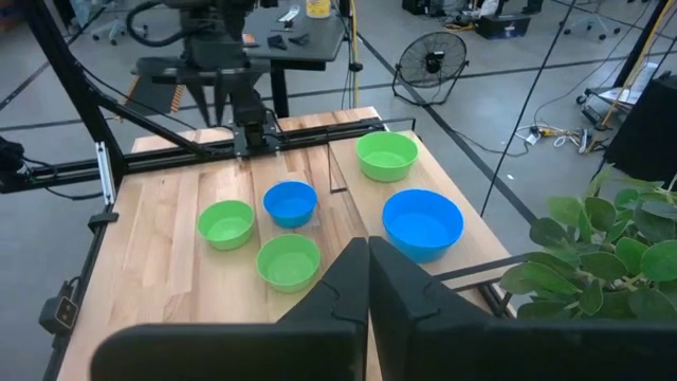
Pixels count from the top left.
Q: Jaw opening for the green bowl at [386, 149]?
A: 4.4 inches
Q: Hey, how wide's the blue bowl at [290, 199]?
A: 4.4 inches
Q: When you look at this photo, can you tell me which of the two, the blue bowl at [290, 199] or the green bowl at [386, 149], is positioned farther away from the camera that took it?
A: The blue bowl
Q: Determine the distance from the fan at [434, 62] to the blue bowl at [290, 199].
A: 96.7 inches
